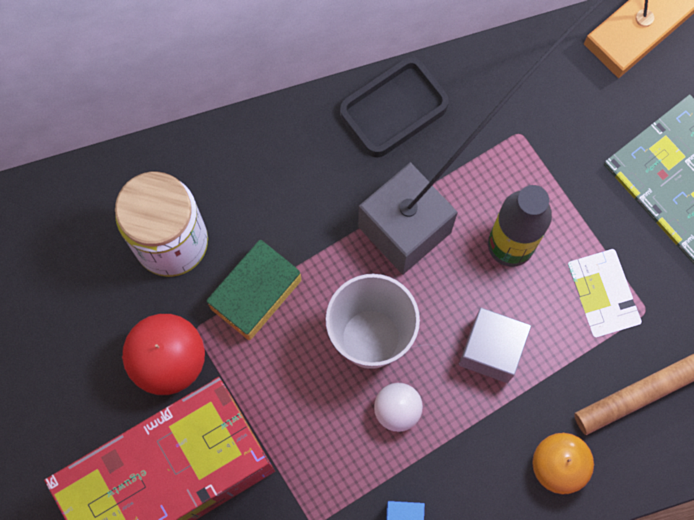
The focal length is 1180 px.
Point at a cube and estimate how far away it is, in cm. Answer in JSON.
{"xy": [494, 345], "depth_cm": 119.9}
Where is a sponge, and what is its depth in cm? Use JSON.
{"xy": [254, 289], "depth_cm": 123.2}
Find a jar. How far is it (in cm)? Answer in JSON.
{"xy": [161, 224], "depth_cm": 115.6}
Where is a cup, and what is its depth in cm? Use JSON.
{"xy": [372, 320], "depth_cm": 125.8}
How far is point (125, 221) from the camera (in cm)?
115.6
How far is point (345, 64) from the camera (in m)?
1.665
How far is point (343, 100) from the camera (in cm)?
132.7
